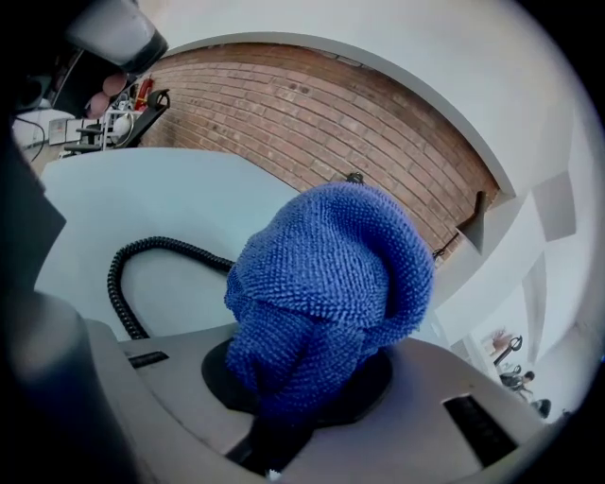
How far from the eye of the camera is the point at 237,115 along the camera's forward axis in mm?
595

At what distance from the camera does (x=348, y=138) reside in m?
0.514

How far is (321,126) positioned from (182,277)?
2.296ft

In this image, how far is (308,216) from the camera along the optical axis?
0.200 ft

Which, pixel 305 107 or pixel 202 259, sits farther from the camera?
pixel 305 107

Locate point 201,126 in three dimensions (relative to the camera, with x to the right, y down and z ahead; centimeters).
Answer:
(-65.5, -73.9, 66.8)

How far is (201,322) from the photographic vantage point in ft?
0.339

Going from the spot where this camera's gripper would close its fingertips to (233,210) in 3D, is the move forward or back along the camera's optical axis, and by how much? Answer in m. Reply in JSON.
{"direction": "forward", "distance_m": 0.162}

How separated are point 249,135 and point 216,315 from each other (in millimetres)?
820

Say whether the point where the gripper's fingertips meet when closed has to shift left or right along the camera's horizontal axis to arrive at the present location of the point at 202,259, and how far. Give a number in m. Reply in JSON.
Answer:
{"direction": "left", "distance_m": 0.109}

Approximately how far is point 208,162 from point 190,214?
33.3cm

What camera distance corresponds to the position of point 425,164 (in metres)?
0.451

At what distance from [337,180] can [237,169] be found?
0.414 meters

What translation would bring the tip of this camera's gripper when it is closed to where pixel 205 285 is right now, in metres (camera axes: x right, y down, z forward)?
(-0.096, -0.004, 0.025)

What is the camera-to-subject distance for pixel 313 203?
0.062m

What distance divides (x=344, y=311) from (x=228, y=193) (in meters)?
0.351

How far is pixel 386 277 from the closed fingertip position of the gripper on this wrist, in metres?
0.076

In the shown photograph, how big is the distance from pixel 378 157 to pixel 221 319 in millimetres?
694

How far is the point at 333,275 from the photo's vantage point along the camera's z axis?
0.054 metres

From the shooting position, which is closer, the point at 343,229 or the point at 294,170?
the point at 343,229

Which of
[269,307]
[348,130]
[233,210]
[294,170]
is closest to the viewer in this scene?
[269,307]

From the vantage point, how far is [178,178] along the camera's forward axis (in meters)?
0.248

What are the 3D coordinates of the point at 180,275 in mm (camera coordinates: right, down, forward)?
(-129, 38, 122)

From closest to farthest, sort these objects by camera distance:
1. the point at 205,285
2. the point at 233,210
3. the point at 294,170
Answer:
the point at 205,285, the point at 233,210, the point at 294,170

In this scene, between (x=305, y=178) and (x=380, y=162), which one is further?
(x=305, y=178)

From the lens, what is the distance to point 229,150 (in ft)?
2.236

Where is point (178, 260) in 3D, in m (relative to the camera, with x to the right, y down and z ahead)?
(-0.141, 0.024, 0.132)
